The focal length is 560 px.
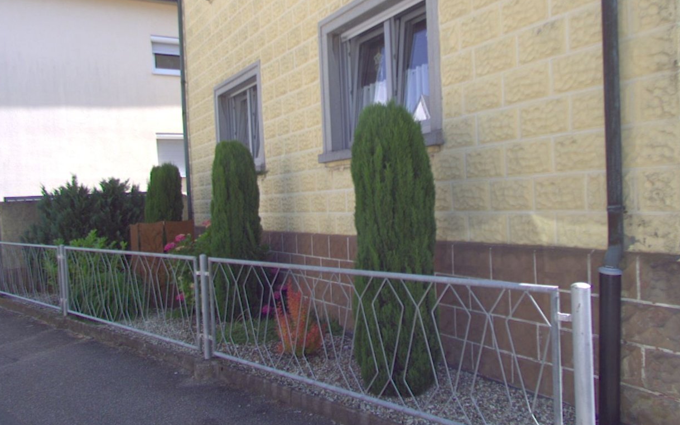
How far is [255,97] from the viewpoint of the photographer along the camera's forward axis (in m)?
8.36

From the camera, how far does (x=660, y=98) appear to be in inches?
116

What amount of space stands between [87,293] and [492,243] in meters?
5.15

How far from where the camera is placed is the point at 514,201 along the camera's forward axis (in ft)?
12.6

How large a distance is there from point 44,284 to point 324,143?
5.80m

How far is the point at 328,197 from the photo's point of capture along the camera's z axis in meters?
5.93

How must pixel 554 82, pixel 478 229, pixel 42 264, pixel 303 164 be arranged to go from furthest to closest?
1. pixel 42 264
2. pixel 303 164
3. pixel 478 229
4. pixel 554 82

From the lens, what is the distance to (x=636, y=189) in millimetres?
3094

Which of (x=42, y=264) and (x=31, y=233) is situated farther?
(x=31, y=233)

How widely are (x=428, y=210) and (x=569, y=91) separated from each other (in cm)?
113

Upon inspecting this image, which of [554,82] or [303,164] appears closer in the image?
[554,82]

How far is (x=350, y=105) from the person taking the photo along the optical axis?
595 cm

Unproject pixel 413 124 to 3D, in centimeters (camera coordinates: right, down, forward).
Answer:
(50, -58, 379)

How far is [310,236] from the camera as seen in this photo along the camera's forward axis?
20.7 ft

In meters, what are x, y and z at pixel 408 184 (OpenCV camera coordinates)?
(0.46, -0.18, 3.76)

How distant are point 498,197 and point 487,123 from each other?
516 mm

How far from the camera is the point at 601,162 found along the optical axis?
3.28 meters

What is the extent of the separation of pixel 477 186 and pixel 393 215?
790mm

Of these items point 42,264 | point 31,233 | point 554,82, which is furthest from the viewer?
point 31,233

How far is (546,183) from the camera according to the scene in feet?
11.8

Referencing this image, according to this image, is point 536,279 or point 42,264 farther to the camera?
point 42,264

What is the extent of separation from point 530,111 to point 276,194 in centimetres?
405

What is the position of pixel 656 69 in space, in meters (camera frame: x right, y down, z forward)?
(1.67, -0.73, 2.98)
